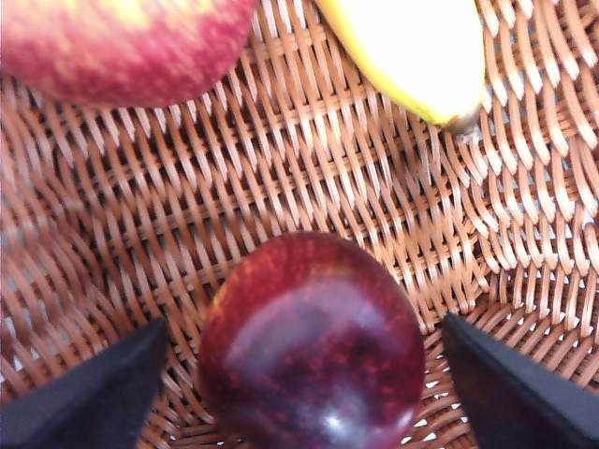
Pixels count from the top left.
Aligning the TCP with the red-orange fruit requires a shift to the left.
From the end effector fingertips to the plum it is 3cm.
